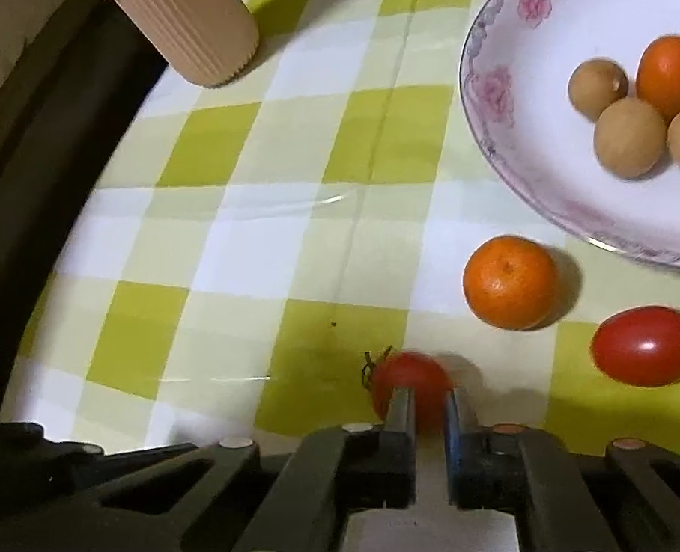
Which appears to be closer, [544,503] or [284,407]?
[544,503]

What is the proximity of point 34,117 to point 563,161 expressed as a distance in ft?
1.044

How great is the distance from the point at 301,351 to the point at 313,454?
13.4 cm

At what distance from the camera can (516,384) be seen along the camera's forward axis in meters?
0.182

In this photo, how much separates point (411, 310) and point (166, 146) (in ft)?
0.640

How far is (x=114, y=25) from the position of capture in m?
0.361

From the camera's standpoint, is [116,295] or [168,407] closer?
[168,407]

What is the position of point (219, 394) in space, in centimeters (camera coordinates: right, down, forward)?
(-5.2, 5.0, 23.1)

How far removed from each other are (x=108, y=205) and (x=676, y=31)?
0.320 metres

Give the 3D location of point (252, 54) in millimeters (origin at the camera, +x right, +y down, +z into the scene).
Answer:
(-56, -133, 317)

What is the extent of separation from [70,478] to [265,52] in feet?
0.849

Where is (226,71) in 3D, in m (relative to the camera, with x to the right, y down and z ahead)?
(-0.071, -0.121, 0.314)

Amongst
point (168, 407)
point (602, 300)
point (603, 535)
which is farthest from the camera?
point (168, 407)

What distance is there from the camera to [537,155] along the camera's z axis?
196mm

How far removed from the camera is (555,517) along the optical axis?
0.065 m

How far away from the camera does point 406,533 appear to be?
176mm

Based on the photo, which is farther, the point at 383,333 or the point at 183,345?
the point at 183,345

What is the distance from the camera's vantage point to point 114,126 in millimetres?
356

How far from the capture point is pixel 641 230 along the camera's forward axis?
166 millimetres

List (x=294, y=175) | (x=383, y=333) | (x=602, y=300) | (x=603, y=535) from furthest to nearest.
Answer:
(x=294, y=175), (x=383, y=333), (x=602, y=300), (x=603, y=535)

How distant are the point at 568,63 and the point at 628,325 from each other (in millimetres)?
126

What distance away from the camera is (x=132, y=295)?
10.96 inches

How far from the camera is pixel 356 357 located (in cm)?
21.2
